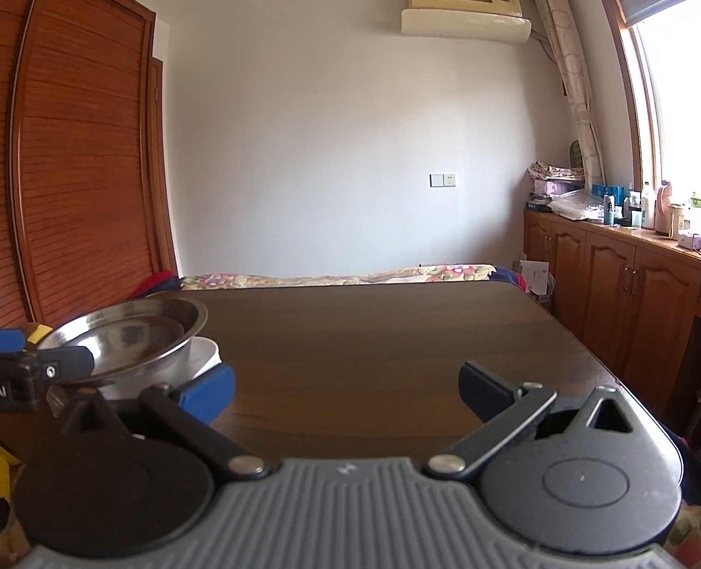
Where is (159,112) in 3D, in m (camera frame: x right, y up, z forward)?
(-1.400, 1.268, 1.976)

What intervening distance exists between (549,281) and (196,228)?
7.910 ft

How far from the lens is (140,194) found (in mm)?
1211

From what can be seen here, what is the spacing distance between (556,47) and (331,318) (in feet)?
7.708

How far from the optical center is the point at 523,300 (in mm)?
448

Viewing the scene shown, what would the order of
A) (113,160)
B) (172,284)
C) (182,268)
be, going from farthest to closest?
(182,268) → (172,284) → (113,160)

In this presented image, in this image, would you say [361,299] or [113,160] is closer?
[361,299]

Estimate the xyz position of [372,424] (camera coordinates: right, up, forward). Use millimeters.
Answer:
(16, -104, 238)

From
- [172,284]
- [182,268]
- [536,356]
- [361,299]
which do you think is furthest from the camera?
[182,268]

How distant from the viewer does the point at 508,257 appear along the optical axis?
7.248 feet

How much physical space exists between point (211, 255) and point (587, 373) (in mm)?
2454

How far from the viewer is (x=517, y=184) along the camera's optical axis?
6.783ft

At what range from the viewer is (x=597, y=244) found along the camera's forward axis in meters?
1.294

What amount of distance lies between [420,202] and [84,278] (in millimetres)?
1924

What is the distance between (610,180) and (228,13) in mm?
2861

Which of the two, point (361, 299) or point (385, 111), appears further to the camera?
point (385, 111)

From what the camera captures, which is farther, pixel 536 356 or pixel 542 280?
pixel 542 280

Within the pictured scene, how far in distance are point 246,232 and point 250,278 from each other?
824 mm

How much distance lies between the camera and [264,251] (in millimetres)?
2321

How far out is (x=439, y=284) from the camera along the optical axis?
0.544 meters

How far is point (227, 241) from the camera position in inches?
91.21

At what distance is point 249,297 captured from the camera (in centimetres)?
53.9

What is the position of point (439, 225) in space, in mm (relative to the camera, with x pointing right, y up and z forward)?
(592, 394, 2191)
